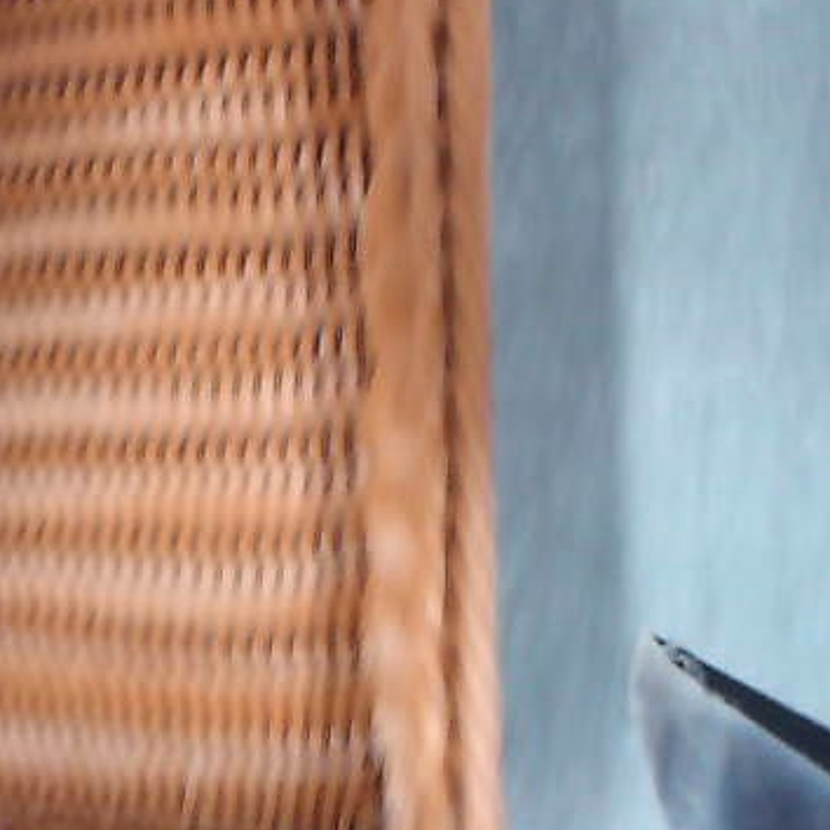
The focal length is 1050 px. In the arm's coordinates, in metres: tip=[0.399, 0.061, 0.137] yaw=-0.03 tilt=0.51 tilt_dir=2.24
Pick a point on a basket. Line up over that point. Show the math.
Basket: at (52, 223)
Spot straight below the gripper: (408, 600)
Offset right in the image ≈ -0.101 m
Offset up in the image ≈ 0.084 m
Image right, in the arm's axes = (cos(yaw), sin(yaw)) = (cos(-0.03), sin(-0.03)) = (1.000, -0.030)
Image up, in the arm's axes = (-sin(yaw), cos(yaw)) = (0.030, 1.000)
Move = offset right × image right + offset up × image up = -0.101 × (1.000, -0.030) + 0.084 × (0.030, 1.000) = (-0.098, 0.087) m
Target = tip + move = (0.399, 0.061) + (-0.098, 0.087) = (0.301, 0.148) m
Length of the move = √((-0.098)² + 0.087²) = 0.131 m
Lined up already (within 0.02 m)? 0.131 ≥ 0.02, so no
